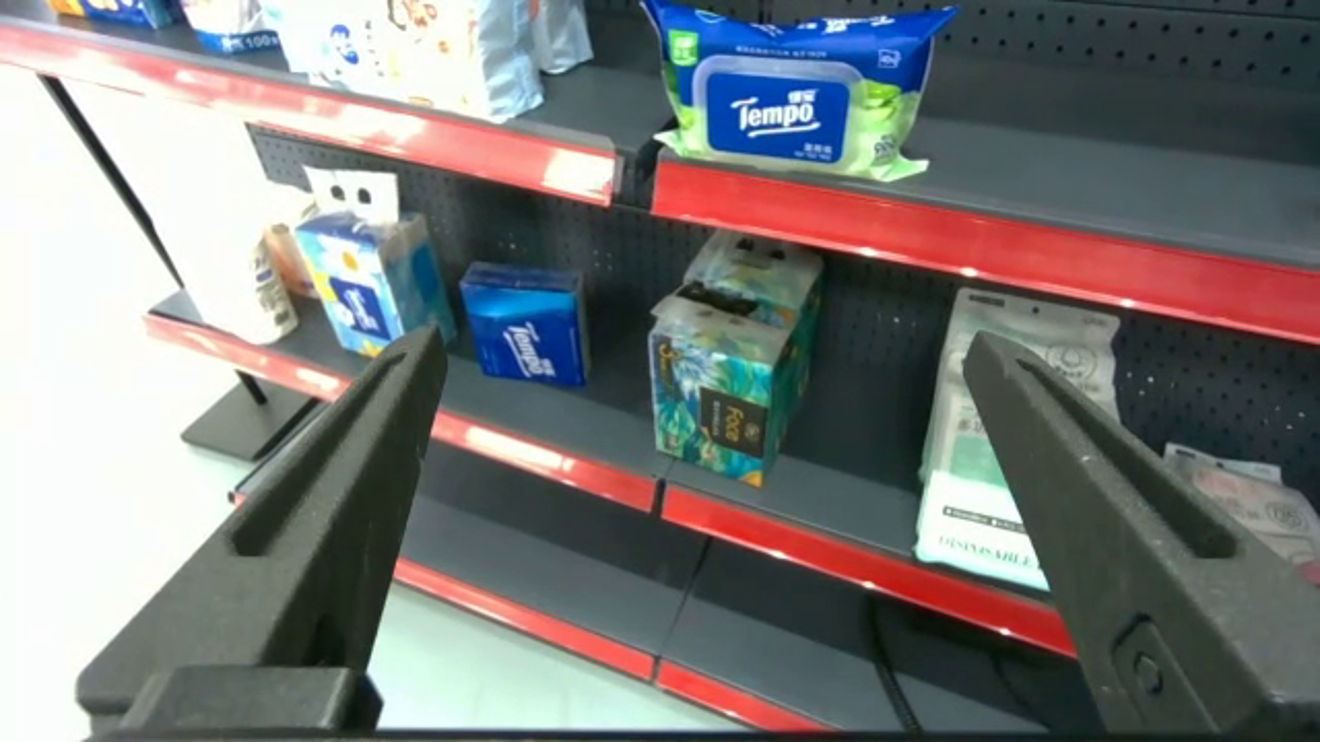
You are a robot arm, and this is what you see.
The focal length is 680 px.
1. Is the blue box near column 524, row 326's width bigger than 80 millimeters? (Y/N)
Y
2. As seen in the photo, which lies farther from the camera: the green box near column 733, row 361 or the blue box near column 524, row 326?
blue box
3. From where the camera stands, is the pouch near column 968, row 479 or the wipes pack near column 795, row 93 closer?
wipes pack
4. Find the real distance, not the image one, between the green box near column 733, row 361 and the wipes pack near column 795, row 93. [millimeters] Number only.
269
